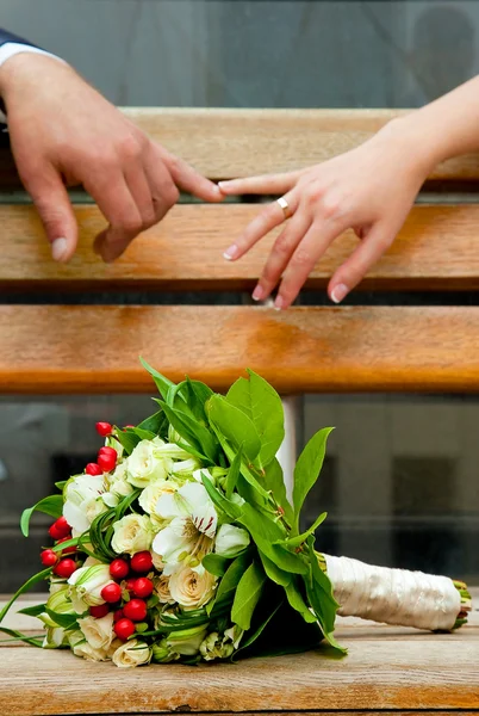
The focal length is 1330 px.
measured depth of the white ribbon wrap: 1.1 meters
3D dist the white lily flower at (185,526) to the white ribbon wrap at (393,594): 0.2 meters
pixel (286,229) range from camera: 1.4 meters
straight-line distance pixel (255,258) to pixel (263,400): 0.5 meters
more distant: pixel (338,250) or the white lily flower at (185,526): pixel (338,250)
